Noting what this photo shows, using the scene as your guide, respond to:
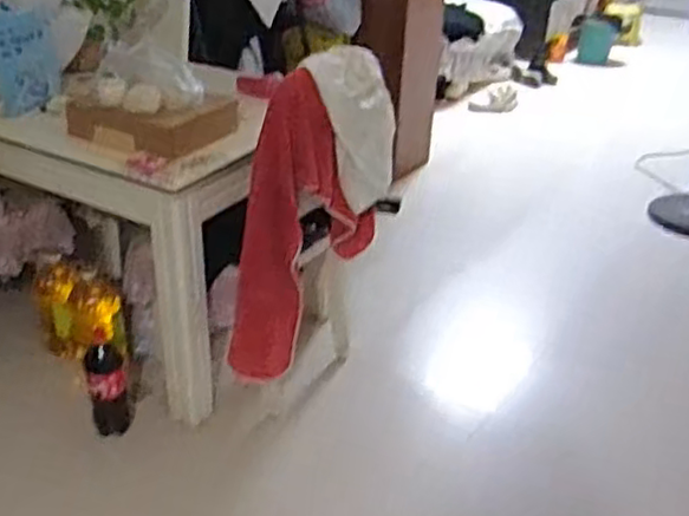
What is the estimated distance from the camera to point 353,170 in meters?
1.76

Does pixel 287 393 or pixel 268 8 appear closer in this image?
pixel 287 393

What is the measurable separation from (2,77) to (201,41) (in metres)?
0.97

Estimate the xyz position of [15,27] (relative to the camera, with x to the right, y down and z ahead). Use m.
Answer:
(-0.851, -0.595, 1.940)

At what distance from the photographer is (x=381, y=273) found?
9.103ft

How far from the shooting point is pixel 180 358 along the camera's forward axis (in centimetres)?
184.5

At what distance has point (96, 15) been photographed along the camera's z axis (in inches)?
83.35

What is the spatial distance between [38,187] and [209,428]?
0.83m

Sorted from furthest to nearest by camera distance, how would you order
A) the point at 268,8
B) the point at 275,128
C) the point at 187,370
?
the point at 268,8 → the point at 187,370 → the point at 275,128

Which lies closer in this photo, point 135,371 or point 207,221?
point 207,221

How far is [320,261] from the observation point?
7.637 ft

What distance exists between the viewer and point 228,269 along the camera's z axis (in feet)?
6.16

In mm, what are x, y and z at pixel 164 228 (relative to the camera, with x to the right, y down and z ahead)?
(-413, -67, 1727)

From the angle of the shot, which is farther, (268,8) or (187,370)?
(268,8)

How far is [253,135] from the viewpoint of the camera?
176.7 centimetres

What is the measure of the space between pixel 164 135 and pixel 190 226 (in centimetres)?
21.3

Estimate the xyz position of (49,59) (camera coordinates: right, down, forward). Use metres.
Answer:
(-0.780, -0.522, 1.982)

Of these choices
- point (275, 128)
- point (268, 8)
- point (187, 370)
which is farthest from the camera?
point (268, 8)

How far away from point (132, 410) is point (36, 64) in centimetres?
94.9

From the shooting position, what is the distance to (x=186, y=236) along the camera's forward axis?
5.665 ft

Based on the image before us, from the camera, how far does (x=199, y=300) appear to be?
1815mm

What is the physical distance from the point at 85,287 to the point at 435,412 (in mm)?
1033

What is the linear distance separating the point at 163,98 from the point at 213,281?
452 millimetres
